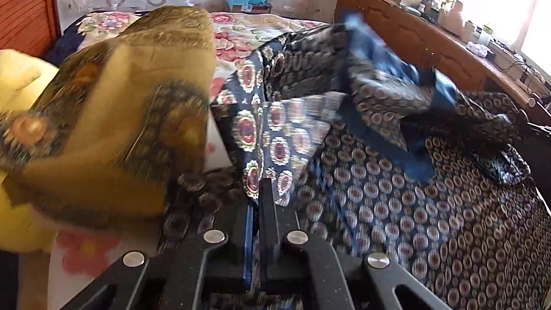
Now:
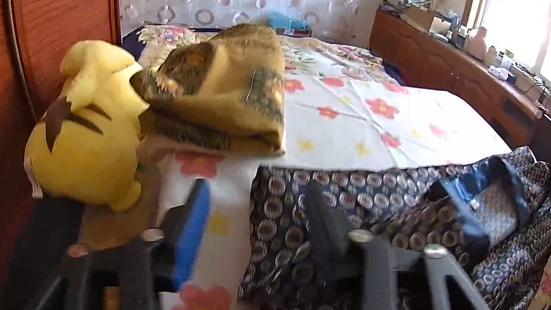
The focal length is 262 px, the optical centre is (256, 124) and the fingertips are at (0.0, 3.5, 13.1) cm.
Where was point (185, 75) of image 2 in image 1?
[67, 103]
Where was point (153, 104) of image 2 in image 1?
[6, 173]
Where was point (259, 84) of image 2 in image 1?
[158, 118]
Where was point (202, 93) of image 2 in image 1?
[72, 143]
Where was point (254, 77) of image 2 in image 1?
[154, 104]
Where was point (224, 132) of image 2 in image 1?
[107, 207]
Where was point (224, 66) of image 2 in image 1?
[117, 83]
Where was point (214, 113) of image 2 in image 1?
[82, 186]
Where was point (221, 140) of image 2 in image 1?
[107, 219]
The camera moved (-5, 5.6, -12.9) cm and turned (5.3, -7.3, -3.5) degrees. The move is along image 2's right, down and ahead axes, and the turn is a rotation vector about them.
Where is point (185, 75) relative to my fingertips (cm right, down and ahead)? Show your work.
In image 1: (67, 103)
Lens distortion: too large to triangulate
Depth ≈ 34.6 cm
Right of the camera ≈ -9.8 cm
Down from the camera ≈ -6.7 cm
Offset = (right, down, depth) - fingertips = (-9.8, -6.7, 34.6) - (0.0, 3.5, 13.1) = (-9.8, -10.2, 21.5) cm
If I closed now, would that point be between the fingertips? no
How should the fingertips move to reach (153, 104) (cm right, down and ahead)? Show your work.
In image 1: (6, 173)
Lens distortion: too large to triangulate
Depth ≈ 25.9 cm
Right of the camera ≈ -10.9 cm
Down from the camera ≈ -2.1 cm
Offset = (right, down, depth) - fingertips = (-10.9, -2.1, 25.9) - (0.0, 3.5, 13.1) = (-10.9, -5.6, 12.8) cm
If I closed now, would that point be between the fingertips? no
